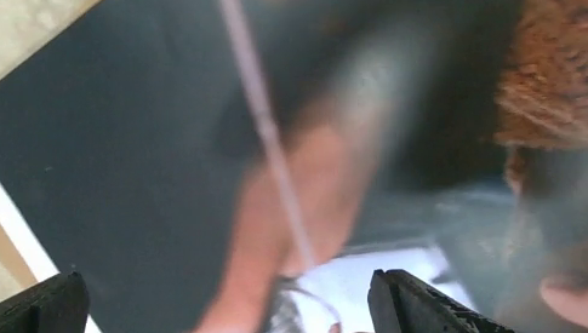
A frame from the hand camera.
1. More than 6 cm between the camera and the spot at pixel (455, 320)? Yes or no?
yes
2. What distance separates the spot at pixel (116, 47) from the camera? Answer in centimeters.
19.1 cm
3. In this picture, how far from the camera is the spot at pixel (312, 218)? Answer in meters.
0.190 m
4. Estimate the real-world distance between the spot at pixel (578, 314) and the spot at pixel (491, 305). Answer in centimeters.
2.6 cm
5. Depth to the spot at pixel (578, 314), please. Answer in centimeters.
17.0 cm
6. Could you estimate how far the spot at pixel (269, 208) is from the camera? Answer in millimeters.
195 mm
